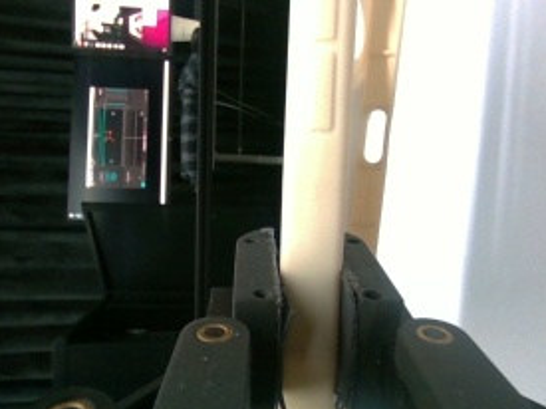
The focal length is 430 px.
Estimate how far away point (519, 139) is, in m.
0.173
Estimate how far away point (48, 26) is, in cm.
177.1
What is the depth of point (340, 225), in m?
0.084
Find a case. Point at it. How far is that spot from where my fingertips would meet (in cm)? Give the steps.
Where the fingertips would meet: pixel (297, 267), depth ≈ 11.4 cm
Case: pixel (316, 149), depth ≈ 8.3 cm
Ahead = object depth − fingertip depth = 8.3 − 11.4 = -3.1 cm
Right of the fingertips ≈ 0.1 cm
Down from the fingertips ≈ -2.4 cm
Straight-line distance = √(ahead² + right² + down²) = √((-3.1)² + 0.1² + (-2.4)²) = 3.9 cm
